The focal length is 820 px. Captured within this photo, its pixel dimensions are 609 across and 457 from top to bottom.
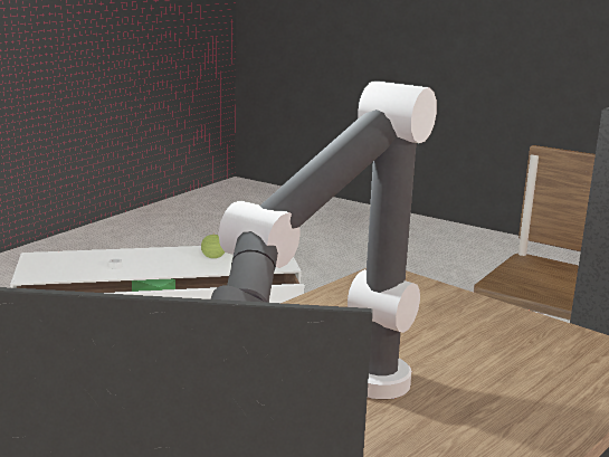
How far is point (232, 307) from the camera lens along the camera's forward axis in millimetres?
551

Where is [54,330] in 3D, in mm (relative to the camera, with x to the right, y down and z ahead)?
(-175, 71, 565)

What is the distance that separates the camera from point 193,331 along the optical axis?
1.833ft

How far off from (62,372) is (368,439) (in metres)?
0.784

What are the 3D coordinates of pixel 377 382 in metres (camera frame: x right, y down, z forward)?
(0.122, 0.259, 1.380)

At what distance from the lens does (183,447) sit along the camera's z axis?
0.589 metres

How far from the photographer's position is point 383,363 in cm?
139.2

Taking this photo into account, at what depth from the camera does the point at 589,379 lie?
148.9 centimetres

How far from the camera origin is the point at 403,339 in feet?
5.302

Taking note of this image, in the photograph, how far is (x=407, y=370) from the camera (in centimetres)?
142.1

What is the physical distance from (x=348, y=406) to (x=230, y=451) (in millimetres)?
93

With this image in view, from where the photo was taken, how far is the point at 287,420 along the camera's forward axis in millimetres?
576

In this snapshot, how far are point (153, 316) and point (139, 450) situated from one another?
0.109 metres

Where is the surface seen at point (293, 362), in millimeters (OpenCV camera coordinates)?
(-8, 92, 562)

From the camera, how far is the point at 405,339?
1616 millimetres

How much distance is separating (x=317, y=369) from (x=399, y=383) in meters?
0.855
